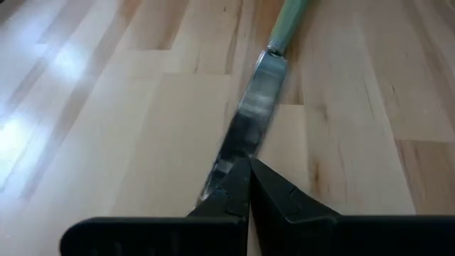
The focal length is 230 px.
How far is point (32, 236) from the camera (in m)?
0.10
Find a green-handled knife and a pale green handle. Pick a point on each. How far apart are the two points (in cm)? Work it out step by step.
Green-handled knife: at (247, 130), depth ≈ 12.0 cm
Pale green handle: at (286, 30), depth ≈ 15.6 cm
Gap in the image plane ≈ 7.4 cm
Depth gap = 15.6 - 12.0 = 3.6 cm
Distance = √(gap in the image plane² + depth gap²) = √(7.4² + 3.6²) = 8.2 cm
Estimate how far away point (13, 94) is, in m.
0.14
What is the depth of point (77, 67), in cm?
15.3
